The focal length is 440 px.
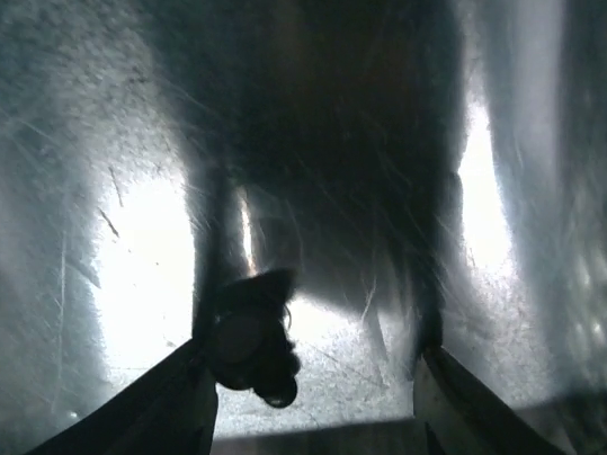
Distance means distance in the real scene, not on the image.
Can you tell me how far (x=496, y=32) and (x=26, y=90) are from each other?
7.3 centimetres

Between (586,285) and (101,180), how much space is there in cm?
9.3

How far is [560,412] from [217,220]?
9.2cm

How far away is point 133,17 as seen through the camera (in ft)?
0.21

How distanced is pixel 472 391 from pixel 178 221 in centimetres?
5.8

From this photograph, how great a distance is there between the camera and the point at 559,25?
61 mm

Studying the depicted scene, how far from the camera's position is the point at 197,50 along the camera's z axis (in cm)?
6.6

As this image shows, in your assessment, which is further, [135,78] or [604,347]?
[604,347]

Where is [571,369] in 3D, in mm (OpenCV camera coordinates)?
(60, 32, 97)

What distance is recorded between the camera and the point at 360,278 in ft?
0.28

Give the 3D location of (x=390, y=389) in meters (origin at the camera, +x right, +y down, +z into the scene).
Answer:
(0.020, 0.037, 0.102)

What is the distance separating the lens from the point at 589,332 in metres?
0.09

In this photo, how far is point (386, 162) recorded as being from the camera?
7.4cm

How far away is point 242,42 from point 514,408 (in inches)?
3.96

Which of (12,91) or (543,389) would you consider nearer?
(12,91)

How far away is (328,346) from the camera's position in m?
0.10

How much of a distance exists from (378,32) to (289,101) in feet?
0.06

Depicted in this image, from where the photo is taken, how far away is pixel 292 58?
0.215 feet

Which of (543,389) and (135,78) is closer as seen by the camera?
(135,78)

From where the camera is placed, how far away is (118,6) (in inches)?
2.48

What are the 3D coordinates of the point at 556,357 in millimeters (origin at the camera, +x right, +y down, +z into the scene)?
(55, 28, 95)
